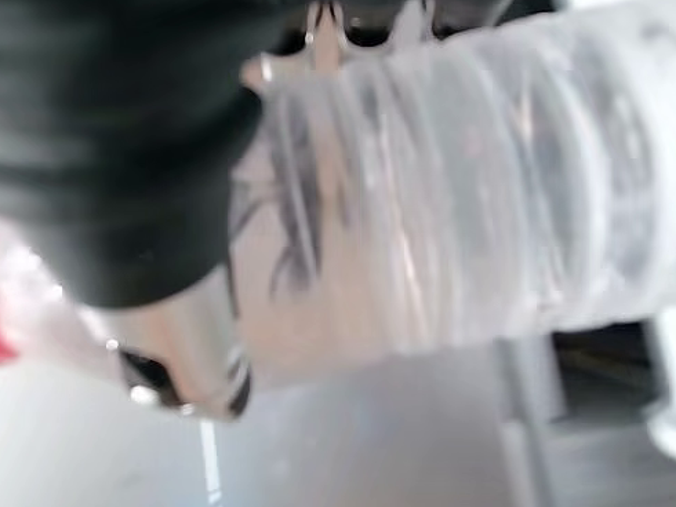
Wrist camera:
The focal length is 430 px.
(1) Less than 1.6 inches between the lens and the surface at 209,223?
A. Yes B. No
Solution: B.
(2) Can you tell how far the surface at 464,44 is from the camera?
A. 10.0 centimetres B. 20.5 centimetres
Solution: A.
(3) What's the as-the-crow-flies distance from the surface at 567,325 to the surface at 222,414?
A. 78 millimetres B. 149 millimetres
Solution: A.
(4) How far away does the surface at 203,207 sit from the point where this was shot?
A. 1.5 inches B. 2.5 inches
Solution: B.
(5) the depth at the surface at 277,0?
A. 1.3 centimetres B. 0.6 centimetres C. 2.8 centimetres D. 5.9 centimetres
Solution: D.
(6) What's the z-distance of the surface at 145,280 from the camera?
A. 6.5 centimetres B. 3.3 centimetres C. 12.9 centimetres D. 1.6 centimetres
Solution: A.
